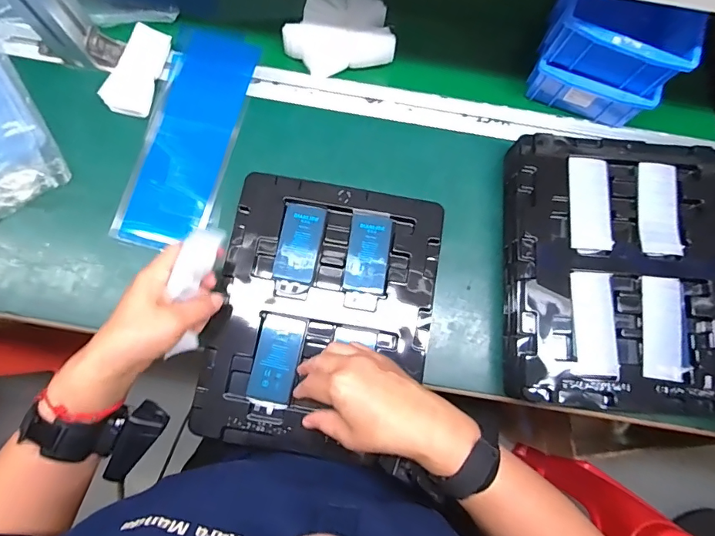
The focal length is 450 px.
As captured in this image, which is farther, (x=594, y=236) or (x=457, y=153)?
(x=457, y=153)

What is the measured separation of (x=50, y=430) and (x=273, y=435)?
0.18m

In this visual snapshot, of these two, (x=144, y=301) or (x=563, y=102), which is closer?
(x=144, y=301)

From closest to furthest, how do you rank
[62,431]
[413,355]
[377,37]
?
[62,431], [413,355], [377,37]

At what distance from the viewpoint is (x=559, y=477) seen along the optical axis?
0.96 meters

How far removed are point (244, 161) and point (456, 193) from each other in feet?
0.81

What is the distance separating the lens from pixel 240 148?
0.51 m

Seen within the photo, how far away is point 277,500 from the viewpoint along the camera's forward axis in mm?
300

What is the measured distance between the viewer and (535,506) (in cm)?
35.5

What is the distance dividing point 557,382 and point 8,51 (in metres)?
0.70

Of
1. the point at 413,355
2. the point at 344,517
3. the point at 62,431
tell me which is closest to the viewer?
the point at 344,517

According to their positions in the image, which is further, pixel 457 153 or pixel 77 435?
pixel 457 153

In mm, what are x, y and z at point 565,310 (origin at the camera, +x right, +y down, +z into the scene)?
(205, 42, 441)

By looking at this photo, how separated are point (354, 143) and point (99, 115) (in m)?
0.29

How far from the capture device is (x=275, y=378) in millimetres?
448

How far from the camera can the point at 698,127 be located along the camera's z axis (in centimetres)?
55.5

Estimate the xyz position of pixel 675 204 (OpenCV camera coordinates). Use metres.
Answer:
(0.334, -0.067, 0.470)

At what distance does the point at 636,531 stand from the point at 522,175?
653 millimetres

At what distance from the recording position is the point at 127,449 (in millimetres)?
390

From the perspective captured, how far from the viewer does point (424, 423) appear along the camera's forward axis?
0.35 meters

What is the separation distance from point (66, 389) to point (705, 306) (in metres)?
0.59

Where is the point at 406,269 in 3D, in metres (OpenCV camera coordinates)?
(0.052, 0.002, 0.474)

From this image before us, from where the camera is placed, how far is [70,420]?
35.3 centimetres
